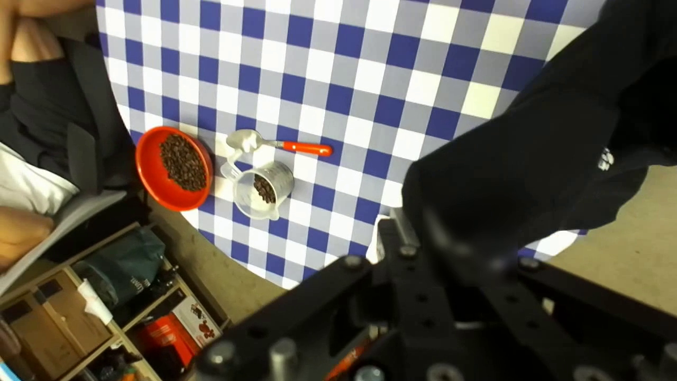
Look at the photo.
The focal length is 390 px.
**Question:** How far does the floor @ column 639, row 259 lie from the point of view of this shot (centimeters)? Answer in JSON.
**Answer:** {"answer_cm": 128.0}

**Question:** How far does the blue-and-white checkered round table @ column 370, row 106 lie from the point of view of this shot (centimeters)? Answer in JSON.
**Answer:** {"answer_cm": 59.0}

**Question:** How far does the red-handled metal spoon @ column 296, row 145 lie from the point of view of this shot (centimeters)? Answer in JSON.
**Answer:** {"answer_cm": 65.1}

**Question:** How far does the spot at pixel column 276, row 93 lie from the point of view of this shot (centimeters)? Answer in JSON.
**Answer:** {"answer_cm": 63.3}

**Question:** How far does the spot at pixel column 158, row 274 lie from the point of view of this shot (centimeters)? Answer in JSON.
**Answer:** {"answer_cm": 198.7}

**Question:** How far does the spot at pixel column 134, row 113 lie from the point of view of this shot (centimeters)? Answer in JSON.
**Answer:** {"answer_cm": 75.9}

